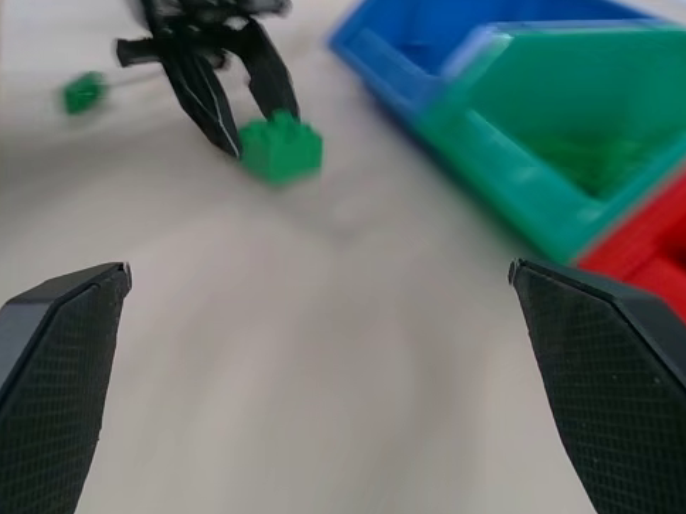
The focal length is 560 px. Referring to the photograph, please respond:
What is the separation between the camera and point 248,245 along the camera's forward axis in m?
0.251

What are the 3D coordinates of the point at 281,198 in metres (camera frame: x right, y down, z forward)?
(-0.031, -0.029, 0.280)

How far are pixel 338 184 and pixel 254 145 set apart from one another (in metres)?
0.048

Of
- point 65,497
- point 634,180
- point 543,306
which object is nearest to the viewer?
point 65,497

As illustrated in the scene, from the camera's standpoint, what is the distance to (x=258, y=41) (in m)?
0.312

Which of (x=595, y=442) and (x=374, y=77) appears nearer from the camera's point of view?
(x=595, y=442)

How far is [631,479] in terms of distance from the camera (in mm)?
73

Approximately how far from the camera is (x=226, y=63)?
0.325 m

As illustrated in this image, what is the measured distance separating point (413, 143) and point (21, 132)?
22.4 cm

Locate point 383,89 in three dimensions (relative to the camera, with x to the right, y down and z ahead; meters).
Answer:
(0.023, -0.098, 0.327)

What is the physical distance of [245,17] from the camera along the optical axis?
1.019 feet

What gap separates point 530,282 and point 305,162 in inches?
8.20

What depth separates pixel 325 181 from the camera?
297 millimetres

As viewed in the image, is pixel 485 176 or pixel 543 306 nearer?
pixel 543 306

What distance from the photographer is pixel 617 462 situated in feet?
0.249

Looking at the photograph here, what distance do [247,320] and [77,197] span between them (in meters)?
0.111

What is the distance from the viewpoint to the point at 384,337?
222mm

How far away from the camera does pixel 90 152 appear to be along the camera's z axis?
0.937 ft

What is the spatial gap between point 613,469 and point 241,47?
297mm

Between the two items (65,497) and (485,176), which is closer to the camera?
(65,497)

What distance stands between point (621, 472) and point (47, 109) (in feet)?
1.098

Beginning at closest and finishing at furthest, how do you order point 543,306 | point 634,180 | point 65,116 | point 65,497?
point 65,497 → point 543,306 → point 634,180 → point 65,116

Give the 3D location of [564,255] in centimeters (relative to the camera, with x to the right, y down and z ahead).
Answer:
(9.0, -0.1, 23.8)
